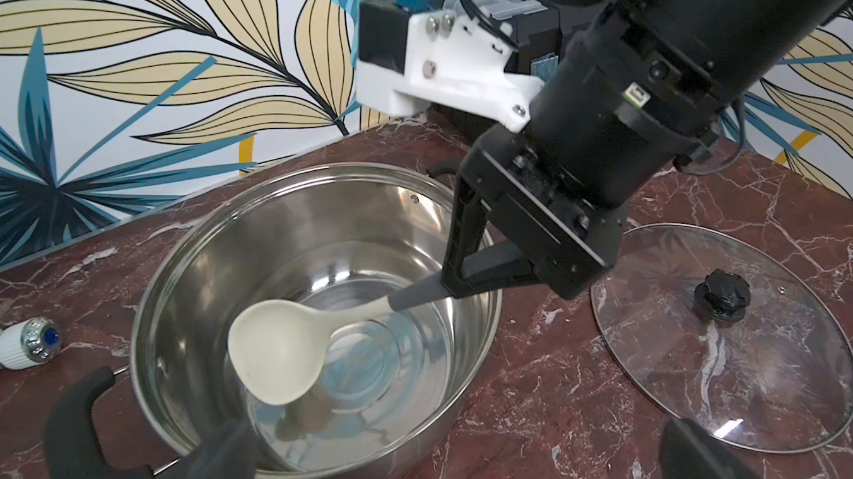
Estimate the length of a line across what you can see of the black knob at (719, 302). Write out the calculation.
Physical span ≈ 4.5 cm
Endpoints: (713, 319), (731, 273)
Span in the image = sqrt((731 - 713)^2 + (319 - 273)^2) = 49 px
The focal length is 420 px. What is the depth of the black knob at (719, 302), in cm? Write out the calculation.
Distance from the camera = focal length * physical span / span in the image = 420 * 4.5 / 49 = 38.6 cm
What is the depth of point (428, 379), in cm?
38.5
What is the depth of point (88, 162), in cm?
49.3
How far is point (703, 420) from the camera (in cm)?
36.6
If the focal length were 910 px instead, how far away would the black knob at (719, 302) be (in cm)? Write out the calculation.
Distance from the camera = focal length * physical span / span in the image = 910 * 4.5 / 49 = 83.6 cm
